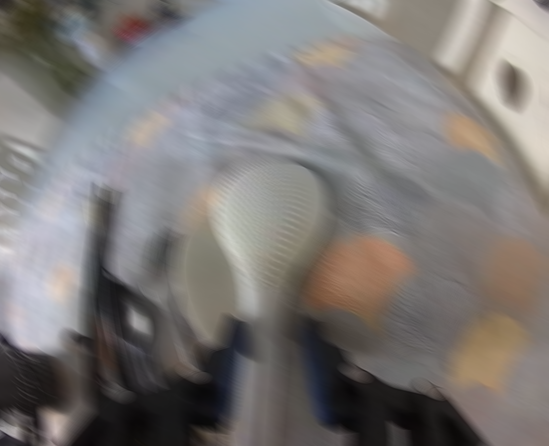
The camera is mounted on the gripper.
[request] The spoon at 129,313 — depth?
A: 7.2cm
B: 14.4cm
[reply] B: 14.4cm
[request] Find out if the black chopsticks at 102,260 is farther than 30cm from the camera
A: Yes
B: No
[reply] B: No
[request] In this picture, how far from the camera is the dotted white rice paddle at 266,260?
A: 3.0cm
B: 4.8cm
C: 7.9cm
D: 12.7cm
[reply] D: 12.7cm
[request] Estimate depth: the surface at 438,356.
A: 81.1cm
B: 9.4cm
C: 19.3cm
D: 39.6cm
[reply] B: 9.4cm
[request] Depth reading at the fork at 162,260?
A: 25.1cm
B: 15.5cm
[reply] B: 15.5cm
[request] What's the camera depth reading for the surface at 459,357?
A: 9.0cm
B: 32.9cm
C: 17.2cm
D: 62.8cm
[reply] A: 9.0cm
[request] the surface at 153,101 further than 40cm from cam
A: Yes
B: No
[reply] B: No
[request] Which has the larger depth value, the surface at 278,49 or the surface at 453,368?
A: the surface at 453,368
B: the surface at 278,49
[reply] B: the surface at 278,49
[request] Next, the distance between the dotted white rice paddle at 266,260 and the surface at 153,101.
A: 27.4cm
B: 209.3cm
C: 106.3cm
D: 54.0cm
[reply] A: 27.4cm
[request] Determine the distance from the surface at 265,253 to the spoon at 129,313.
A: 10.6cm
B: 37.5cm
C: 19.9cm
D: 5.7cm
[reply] A: 10.6cm
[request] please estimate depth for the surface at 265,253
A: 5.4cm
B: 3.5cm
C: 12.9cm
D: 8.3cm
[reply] C: 12.9cm
